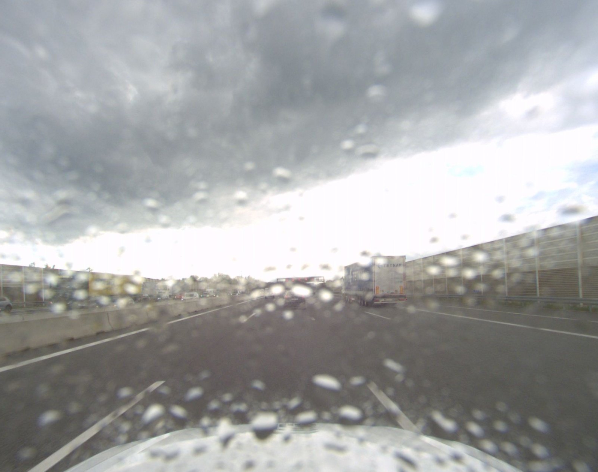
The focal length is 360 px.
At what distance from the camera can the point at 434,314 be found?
63.8ft

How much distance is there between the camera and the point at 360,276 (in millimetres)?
33269

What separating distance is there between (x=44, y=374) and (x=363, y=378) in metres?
5.99

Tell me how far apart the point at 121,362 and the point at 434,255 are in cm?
4626

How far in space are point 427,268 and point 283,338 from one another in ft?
144

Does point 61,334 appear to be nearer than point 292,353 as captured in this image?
No

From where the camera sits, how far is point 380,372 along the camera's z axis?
6.33m

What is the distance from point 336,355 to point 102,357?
5.47 m

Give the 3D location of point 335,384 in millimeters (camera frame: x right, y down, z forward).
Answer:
(569, 2318, 5540)

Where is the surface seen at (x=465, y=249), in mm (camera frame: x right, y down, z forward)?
(17778, 1562, 40227)

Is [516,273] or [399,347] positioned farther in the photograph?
[516,273]

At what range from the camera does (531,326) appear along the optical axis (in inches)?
531

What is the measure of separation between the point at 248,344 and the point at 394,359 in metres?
4.21

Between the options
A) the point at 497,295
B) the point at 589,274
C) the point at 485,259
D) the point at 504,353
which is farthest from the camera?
the point at 485,259

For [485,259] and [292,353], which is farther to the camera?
[485,259]

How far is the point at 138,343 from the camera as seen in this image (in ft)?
34.3

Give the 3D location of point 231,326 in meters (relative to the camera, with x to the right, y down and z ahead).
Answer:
(-2.98, 3.86, 15.28)

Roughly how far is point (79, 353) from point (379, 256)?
22.1m

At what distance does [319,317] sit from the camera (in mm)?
19294

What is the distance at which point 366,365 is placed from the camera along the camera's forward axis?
6909 mm

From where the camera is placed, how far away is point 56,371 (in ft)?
22.0

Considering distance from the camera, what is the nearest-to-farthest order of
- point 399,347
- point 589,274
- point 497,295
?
1. point 399,347
2. point 589,274
3. point 497,295

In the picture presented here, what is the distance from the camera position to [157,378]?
5.93 m
